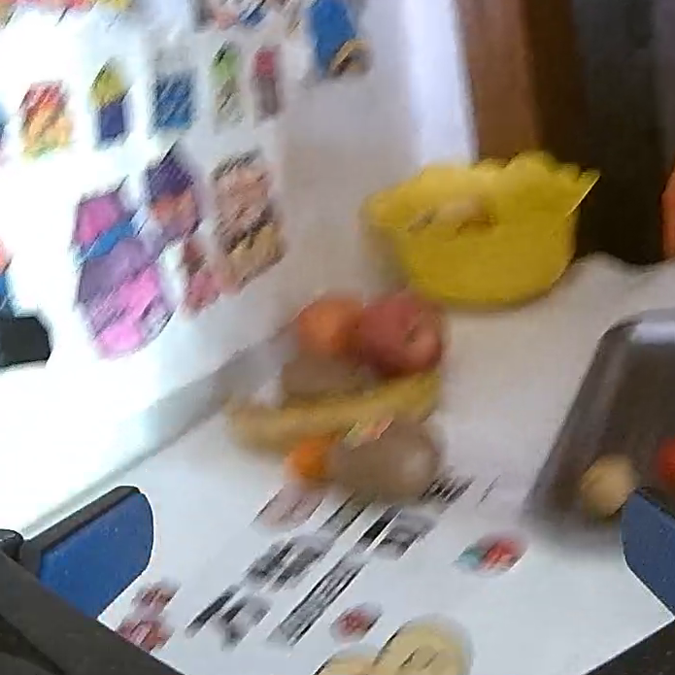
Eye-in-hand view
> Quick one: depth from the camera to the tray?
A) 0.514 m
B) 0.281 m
A)
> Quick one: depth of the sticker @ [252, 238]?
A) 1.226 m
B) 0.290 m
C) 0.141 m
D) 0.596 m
D)
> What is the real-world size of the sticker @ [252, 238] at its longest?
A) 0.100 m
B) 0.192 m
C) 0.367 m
A)
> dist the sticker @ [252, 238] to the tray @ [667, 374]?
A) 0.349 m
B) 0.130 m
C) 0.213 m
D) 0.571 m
A)
